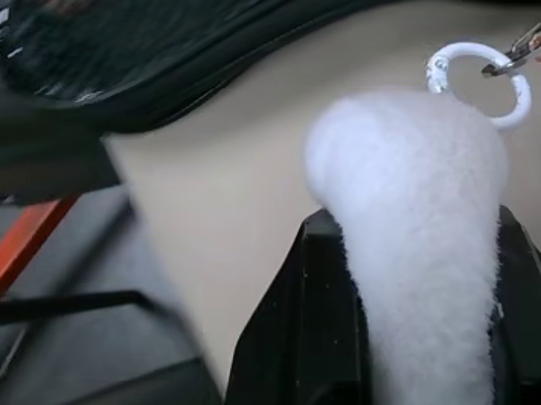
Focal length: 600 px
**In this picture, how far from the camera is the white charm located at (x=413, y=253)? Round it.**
About 6 cm

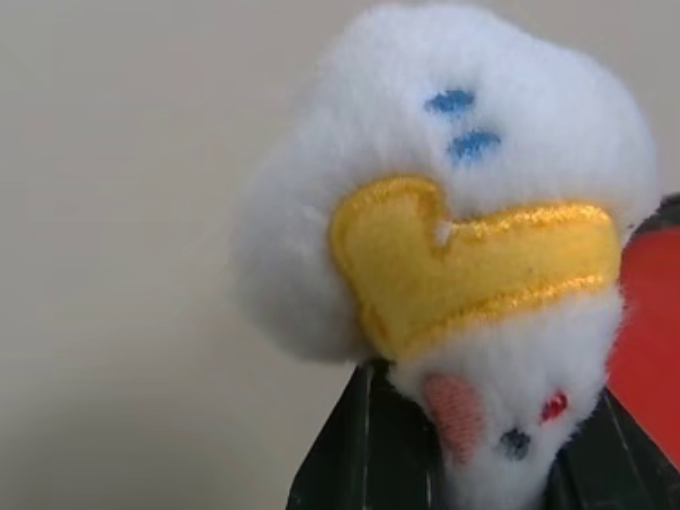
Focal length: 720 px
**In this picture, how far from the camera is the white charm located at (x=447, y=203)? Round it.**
About 7 cm

